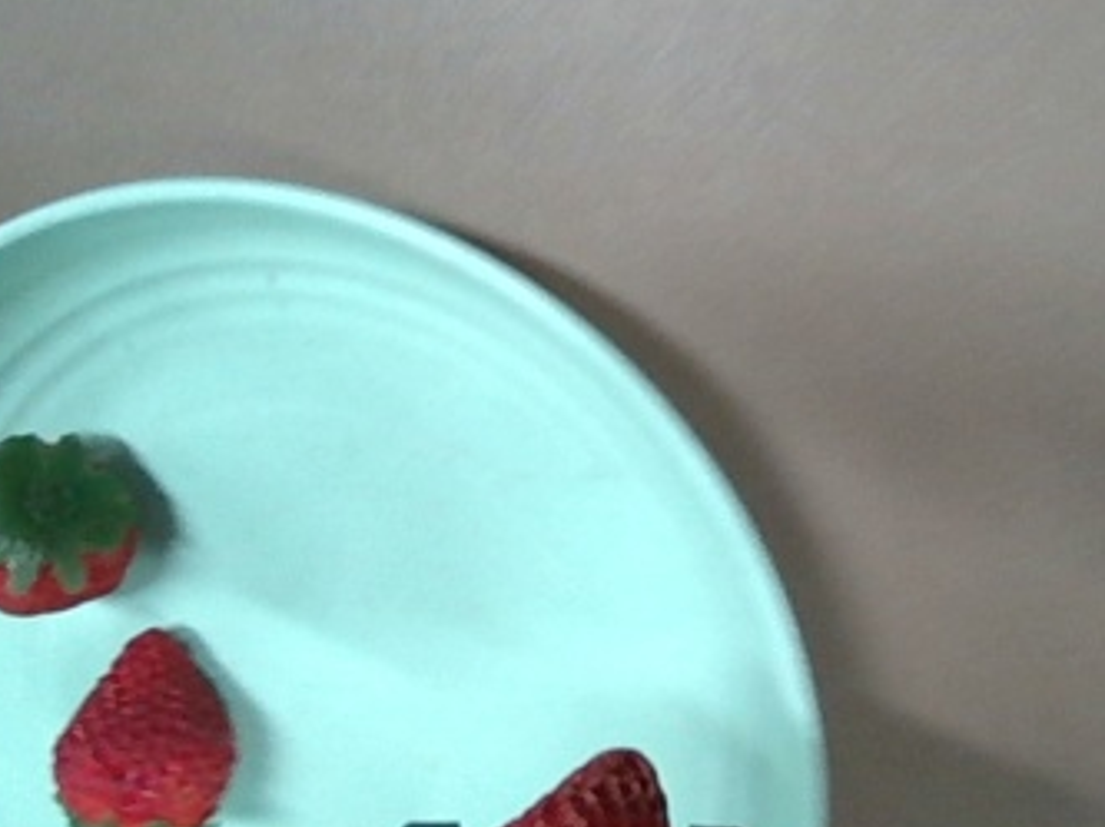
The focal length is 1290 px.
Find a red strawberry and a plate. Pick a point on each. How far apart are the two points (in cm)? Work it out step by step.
Red strawberry: at (144, 762), depth ≈ 22.7 cm
Plate: at (459, 562), depth ≈ 23.1 cm
Gap across the image ≈ 6.6 cm
Depth gap = 23.1 - 22.7 = 0.4 cm
Total distance = √(gap across the image² + depth gap²) = √(6.6² + 0.4²) = 6.6 cm
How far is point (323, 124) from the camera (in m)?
0.223
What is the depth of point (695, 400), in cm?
21.9
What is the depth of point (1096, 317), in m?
0.203
